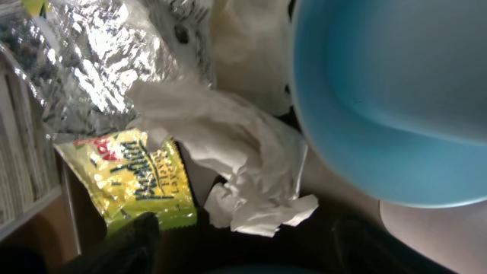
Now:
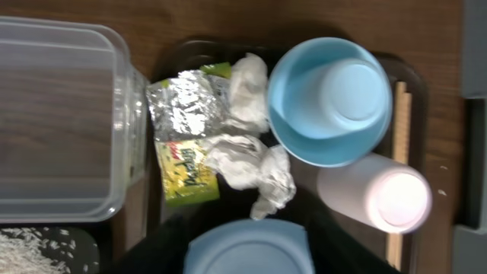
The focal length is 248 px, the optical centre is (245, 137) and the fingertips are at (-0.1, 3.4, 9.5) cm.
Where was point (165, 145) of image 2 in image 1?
[79, 144]
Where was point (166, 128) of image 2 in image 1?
[74, 107]
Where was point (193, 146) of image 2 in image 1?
[140, 137]
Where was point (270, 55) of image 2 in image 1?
out of view
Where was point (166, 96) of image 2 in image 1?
[51, 36]
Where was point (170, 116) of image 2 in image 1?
[80, 81]
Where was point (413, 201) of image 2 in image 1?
out of view
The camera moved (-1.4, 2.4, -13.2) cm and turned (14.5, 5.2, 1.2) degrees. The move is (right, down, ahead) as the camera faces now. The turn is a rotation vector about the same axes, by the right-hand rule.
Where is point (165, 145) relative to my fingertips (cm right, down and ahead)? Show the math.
Same point in image 1: (79, 144)
Lens distortion: small
Corrected for the turn = (79, 144) rotated by (-14.5, -5.2, -1.2) degrees = (37, 216)
Disparity in x = 37 - 165 = -128 px
Pixels from centre = 37 - 245 = -208 px
Depth = (focal length × move right - pixels from centre × move ahead) / disparity = (248 × (-1.4) - (-208) × (-13.2)) / (-128) = (-347.2 - 2745.6) / (-128) = -3092.8 / (-128) = 24.2 cm
Right of the camera = (x - centre x) × depth / focal length = (165 - 245) × 24.2 / 248 = -7.8 cm
Down from the camera = (y - centre y) × depth / focal length = (145 - 137) × 24.2 / 248 = 0.8 cm
From the fingertips = (right, down, depth) - fingertips = (-7.8, 0.8, 24.2) - (-0.1, 3.4, 9.5) = (-7.7, -2.6, 14.7) cm
Between the fingers? no
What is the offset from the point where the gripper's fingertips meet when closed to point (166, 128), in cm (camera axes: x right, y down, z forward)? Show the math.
Same point in image 1: (74, 107)
Lens distortion: small
Corrected for the turn = (74, 107) rotated by (-14.5, -5.2, -1.2) degrees = (38, 174)
Disparity in x = 38 - 166 = -128 px
Pixels from centre = 38 - 245 = -207 px
Depth = (focal length × move right - pixels from centre × move ahead) / disparity = (248 × (-1.4) - (-207) × (-13.2)) / (-128) = (-347.2 - 2732.4) / (-128) = -3079.6 / (-128) = 24.1 cm
Right of the camera = (x - centre x) × depth / focal length = (166 - 245) × 24.1 / 248 = -7.7 cm
Down from the camera = (y - centre y) × depth / focal length = (128 - 137) × 24.1 / 248 = -0.9 cm
From the fingertips = (right, down, depth) - fingertips = (-7.7, -0.9, 24.1) - (-0.1, 3.4, 9.5) = (-7.6, -4.3, 14.6) cm
Between the fingers? no
